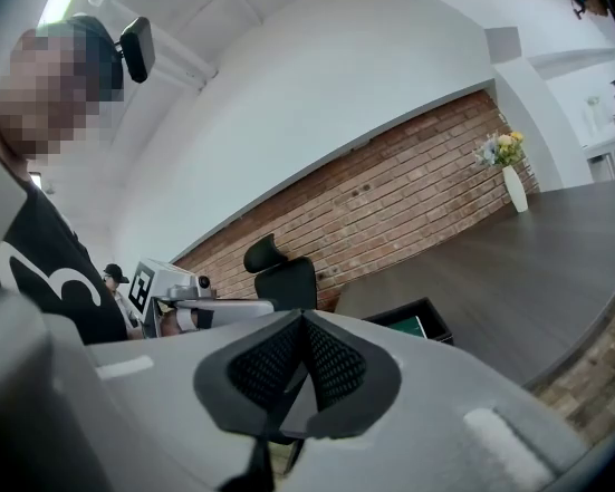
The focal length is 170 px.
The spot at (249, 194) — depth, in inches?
37.1 in.
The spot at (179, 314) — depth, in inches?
5.4 in.
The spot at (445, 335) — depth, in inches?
7.2 in.
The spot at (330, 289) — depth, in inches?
38.8 in.
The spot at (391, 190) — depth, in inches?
31.6 in.
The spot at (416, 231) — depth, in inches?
30.9 in.
